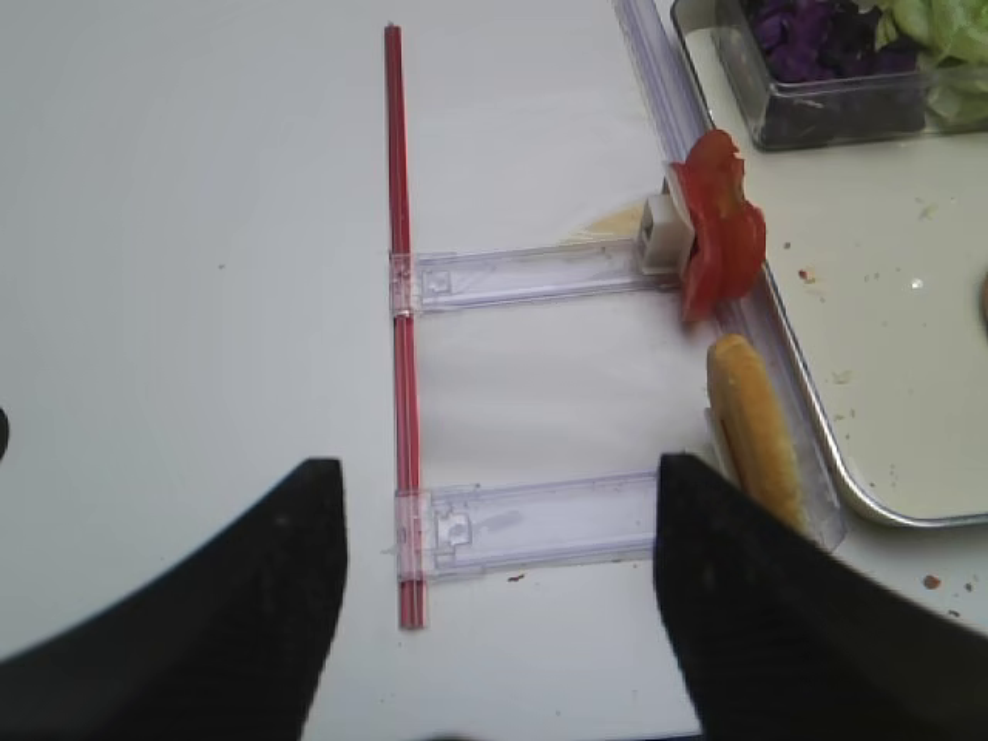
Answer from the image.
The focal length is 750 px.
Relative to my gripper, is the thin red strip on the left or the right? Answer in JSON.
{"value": "left"}
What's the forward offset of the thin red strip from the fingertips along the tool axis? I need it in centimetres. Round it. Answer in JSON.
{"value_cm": 23}
